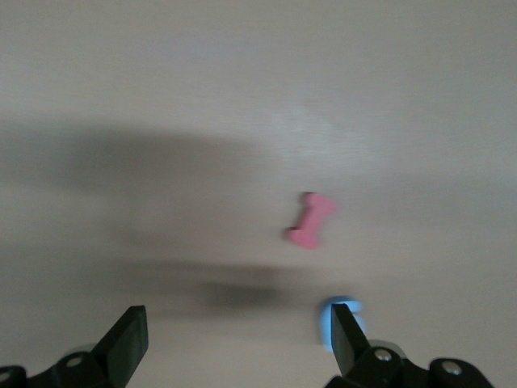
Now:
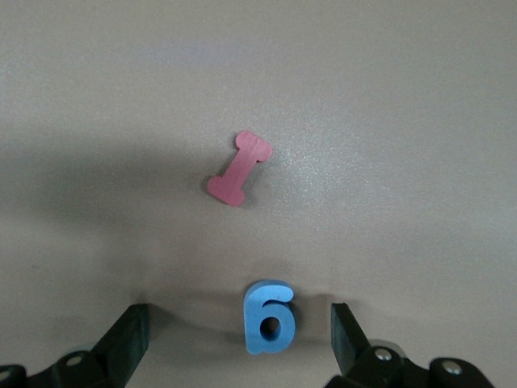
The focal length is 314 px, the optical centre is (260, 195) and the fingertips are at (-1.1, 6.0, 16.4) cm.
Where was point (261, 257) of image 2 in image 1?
[330, 281]
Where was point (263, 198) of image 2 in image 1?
[332, 241]
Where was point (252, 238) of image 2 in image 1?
[324, 269]
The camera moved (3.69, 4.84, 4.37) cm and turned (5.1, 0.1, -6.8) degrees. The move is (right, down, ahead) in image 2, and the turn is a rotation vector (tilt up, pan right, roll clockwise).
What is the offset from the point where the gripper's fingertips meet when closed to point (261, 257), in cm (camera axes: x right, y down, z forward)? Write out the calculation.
Same point in image 1: (330, 281)
Lens distortion: small
Corrected for the turn = (330, 281) rotated by (-5.1, -0.1, 6.8) degrees = (319, 320)
Shift in y = 320 - 257 = 63 px
Pixels from centre = 320 - 195 = 125 px
Depth = (focal length * move down - pixels from centre * move ahead) / shift = (314 * 4.84 - 125 * 4.37) / 63 = (1519.76 - 546.25) / 63 = 973.51 / 63 = 15.5 cm
Right of the camera = (x - centre x) * depth / focal length = (261 - 260) * 15.5 / 314 = 0.0 cm
Down from the camera = (y - centre y) * depth / focal length = (257 - 195) * 15.5 / 314 = 3.1 cm
Offset = (right, down, depth) - fingertips = (0.0, 3.1, 15.5) - (-1.1, 6.0, 16.4) = (1.1, -2.9, -0.9) cm
Between the fingers? no
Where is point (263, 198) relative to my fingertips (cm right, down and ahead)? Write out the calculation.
Same point in image 1: (332, 241)
Lens distortion: small
Corrected for the turn = (332, 241) rotated by (-5.1, -0.1, 6.8) degrees = (325, 278)
Shift in y = 278 - 198 = 80 px
Pixels from centre = 278 - 195 = 83 px
Depth = (focal length * move down - pixels from centre * move ahead) / shift = (314 * 4.84 - 83 * 4.37) / 80 = (1519.76 - 362.71) / 80 = 1157.05 / 80 = 14.5 cm
Right of the camera = (x - centre x) * depth / focal length = (263 - 260) * 14.5 / 314 = 0.1 cm
Down from the camera = (y - centre y) * depth / focal length = (198 - 195) * 14.5 / 314 = 0.1 cm
Offset = (right, down, depth) - fingertips = (0.1, 0.1, 14.5) - (-1.1, 6.0, 16.4) = (1.2, -5.9, -1.9) cm
Between the fingers? no
